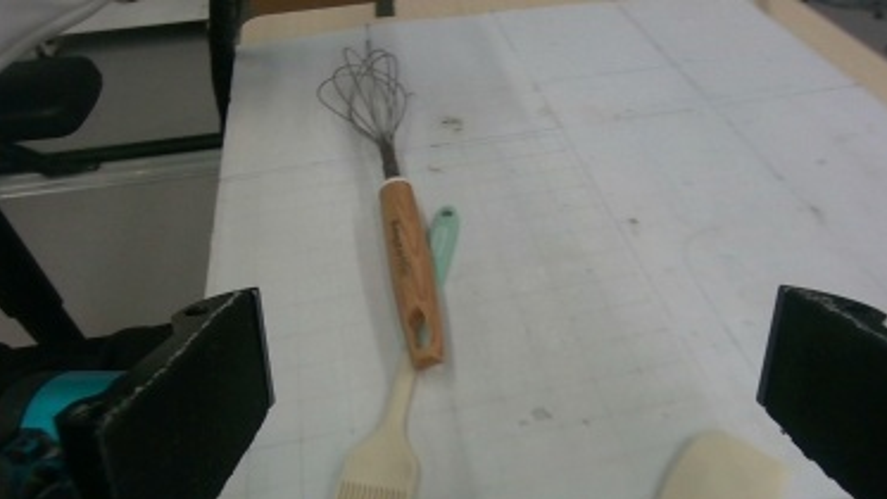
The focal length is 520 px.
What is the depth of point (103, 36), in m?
1.805
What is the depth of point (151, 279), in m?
1.121
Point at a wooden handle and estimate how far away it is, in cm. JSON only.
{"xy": [412, 264], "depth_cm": 26.8}
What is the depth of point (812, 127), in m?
0.385
